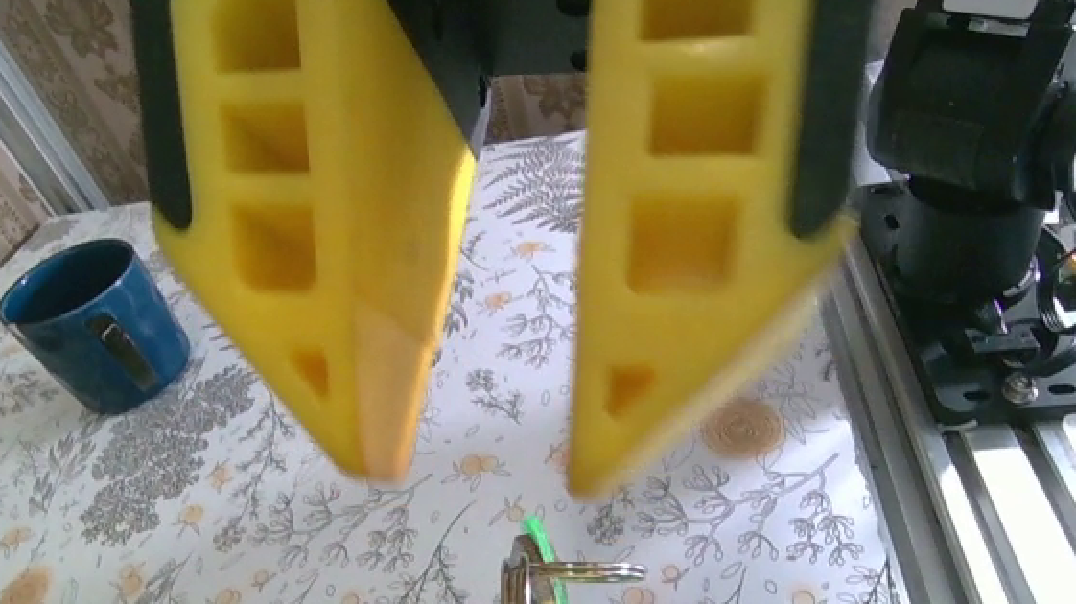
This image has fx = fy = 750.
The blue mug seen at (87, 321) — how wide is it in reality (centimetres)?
Just about 8.6 cm.
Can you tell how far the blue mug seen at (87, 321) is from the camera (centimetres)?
That's 44.3 cm.
